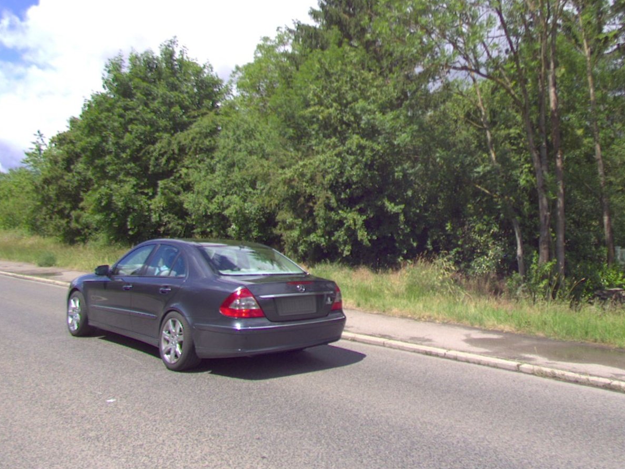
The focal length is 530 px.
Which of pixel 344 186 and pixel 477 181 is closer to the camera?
pixel 477 181

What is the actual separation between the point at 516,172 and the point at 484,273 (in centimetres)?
320

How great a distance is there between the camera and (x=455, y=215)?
672 inches

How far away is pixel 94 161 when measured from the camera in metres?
25.7

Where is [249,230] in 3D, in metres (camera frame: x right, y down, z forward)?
(-2.42, -0.17, 21.19)

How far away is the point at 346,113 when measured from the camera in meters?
15.8

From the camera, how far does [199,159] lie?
24.2m

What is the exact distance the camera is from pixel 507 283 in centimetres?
1387

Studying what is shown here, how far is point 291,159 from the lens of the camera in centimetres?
1728

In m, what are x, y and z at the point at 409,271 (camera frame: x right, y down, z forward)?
(2.50, 0.93, 13.32)

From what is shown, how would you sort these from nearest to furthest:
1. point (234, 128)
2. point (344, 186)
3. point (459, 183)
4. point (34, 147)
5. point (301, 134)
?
point (459, 183) → point (344, 186) → point (301, 134) → point (234, 128) → point (34, 147)

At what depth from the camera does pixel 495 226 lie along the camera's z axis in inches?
606

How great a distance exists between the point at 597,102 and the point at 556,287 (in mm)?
9543

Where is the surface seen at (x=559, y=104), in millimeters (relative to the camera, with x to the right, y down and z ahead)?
(7345, -3760, 14905)

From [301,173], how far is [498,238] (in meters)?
6.35

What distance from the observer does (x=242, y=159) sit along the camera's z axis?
21.0 m

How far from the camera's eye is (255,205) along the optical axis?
18.8 metres

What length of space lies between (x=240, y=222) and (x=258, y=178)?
2.50 meters

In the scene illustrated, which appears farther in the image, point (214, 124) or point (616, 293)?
point (214, 124)

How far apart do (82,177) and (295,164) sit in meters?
18.4

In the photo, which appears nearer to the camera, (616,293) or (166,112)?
(616,293)

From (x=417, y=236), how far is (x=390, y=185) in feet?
8.72

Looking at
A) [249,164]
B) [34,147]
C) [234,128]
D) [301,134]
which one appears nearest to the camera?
[301,134]
